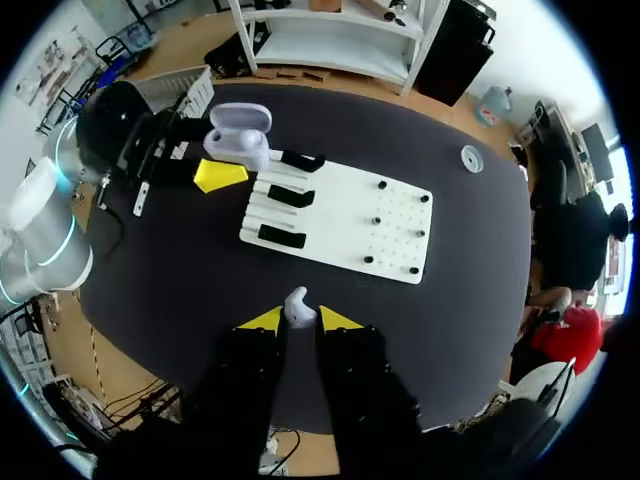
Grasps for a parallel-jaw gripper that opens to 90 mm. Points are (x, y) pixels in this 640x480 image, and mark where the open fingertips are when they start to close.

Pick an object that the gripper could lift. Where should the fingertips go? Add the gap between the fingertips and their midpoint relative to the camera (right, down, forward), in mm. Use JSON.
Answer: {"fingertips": [[288, 212], [295, 187]], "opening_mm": 41, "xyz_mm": [-24, -51, 313]}

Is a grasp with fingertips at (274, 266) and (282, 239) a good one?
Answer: No

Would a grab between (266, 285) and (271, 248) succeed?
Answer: No

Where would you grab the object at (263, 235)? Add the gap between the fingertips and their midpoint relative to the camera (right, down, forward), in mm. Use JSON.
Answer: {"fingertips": [[279, 251], [286, 224]], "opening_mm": 41, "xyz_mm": [-36, 7, 306]}

